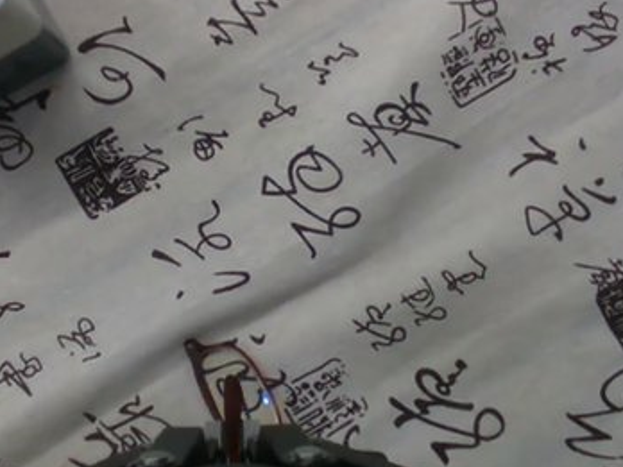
real distance the spot at [341, 356] to the spot at [222, 88] (cm) = 12.5
camera depth of the spot at [503, 31] (cm) = 34.6
camera range to the spot at [190, 97] (cm) = 34.3
depth of the spot at [222, 88] (cm) = 34.4
line length the spot at [24, 65] to the spot at [491, 424] (cm) = 24.3
